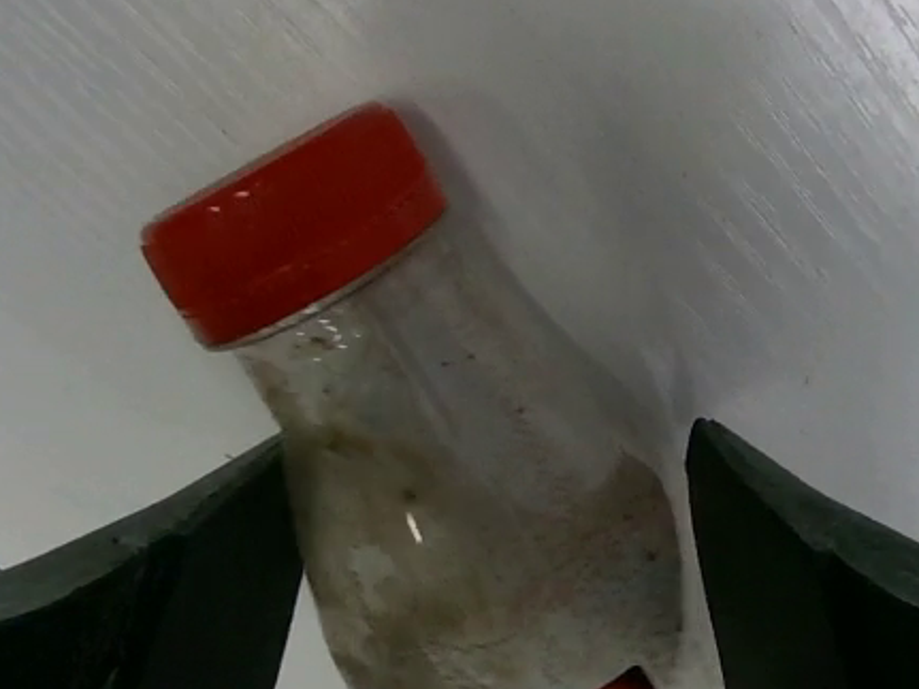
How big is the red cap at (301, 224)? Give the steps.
True size ≈ 3.8 cm
Endpoints: (169, 298), (422, 157)
Size in the image = √((422 − 169)² + (298 − 157)²) = 290 px
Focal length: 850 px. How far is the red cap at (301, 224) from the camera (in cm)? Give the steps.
Depth = focal length × true size / size in the image = 850 × 3.8 / 290 = 11.1 cm
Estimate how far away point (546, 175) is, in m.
0.137
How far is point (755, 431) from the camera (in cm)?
15.9
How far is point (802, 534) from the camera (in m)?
0.091
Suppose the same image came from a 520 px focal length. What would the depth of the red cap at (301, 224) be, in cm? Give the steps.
Depth = focal length × true size / size in the image = 520 × 3.8 / 290 = 6.8 cm
